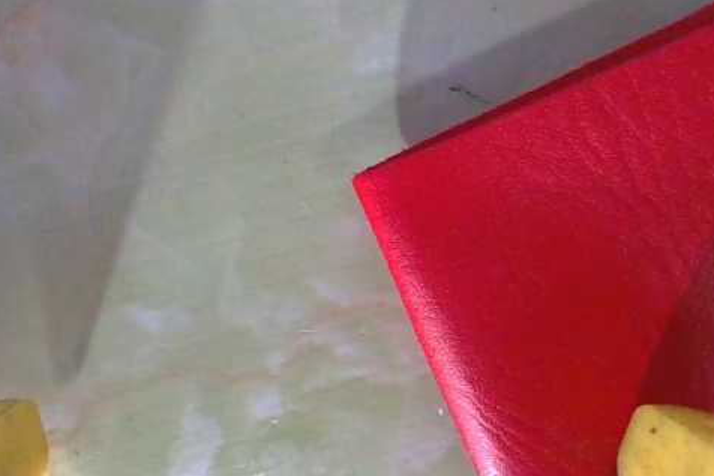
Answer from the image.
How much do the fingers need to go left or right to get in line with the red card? Right by 38 mm
